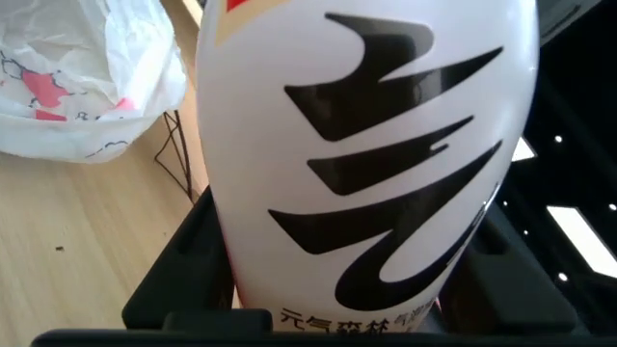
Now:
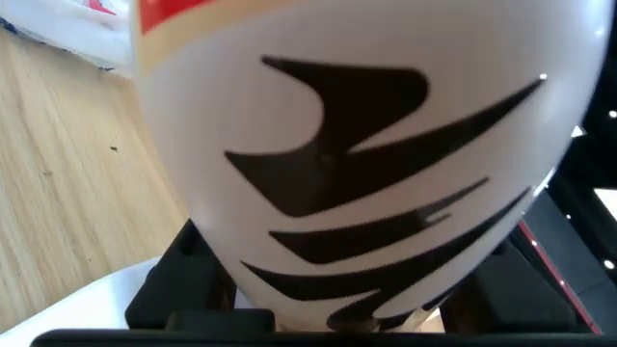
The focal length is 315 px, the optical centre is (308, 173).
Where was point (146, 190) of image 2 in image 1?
[95, 292]
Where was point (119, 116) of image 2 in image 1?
[69, 208]
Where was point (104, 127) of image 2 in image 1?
[52, 228]
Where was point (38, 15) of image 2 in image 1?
out of view
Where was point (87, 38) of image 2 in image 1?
[35, 142]
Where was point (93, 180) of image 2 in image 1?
[35, 300]
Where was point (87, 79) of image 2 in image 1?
[35, 173]
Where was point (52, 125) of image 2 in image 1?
out of view
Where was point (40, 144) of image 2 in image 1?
out of view
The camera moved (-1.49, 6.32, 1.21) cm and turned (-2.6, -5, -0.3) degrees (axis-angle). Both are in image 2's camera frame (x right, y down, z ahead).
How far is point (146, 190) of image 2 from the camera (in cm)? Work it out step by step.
Match in image 1: (95, 292)
Lens distortion: small
With the camera's turn undone = (95, 292) rotated by (2.6, 5, 0.3) degrees = (135, 269)
Shift in y = 269 - 190 = 79 px
Pixels from centre = 269 - 173 = 96 px
Depth = (focal length * move down - pixels from centre * move ahead) / shift = (315 * 6.32 - 96 * 1.21) / 79 = (1990.8 - 116.16) / 79 = 1874.64 / 79 = 23.7 cm
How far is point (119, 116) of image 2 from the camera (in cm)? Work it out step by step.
Match in image 1: (69, 208)
Lens distortion: small
With the camera's turn undone = (69, 208) rotated by (2.6, 5, 0.3) degrees = (110, 191)
Shift in y = 191 - 116 = 75 px
Pixels from centre = 191 - 173 = 18 px
Depth = (focal length * move down - pixels from centre * move ahead) / shift = (315 * 6.32 - 18 * 1.21) / 75 = (1990.8 - 21.78) / 75 = 1969.02 / 75 = 26.3 cm
